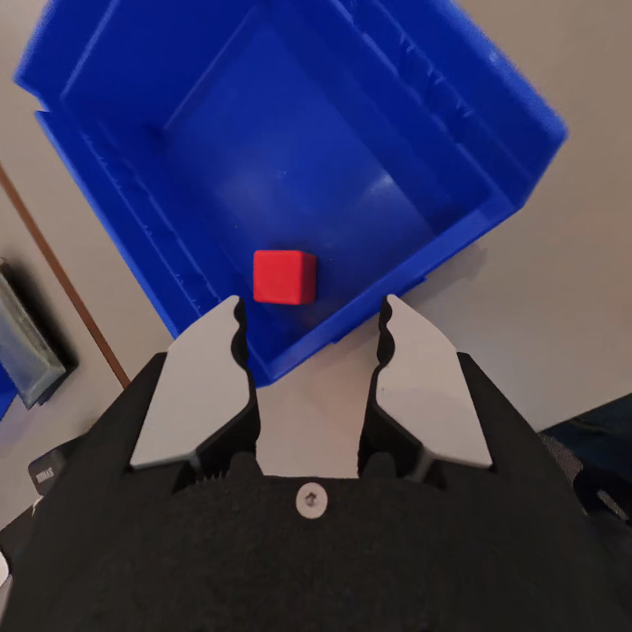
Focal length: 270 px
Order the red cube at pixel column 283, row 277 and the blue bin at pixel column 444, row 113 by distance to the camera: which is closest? Closer: the blue bin
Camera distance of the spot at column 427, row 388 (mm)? Estimated at 76 mm.
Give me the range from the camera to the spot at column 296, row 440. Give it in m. Looks like 0.269 m.
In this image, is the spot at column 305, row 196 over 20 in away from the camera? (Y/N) N.
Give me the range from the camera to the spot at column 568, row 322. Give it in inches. Its depth is about 7.4 in.
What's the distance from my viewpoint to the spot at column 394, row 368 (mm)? Depth: 83 mm.
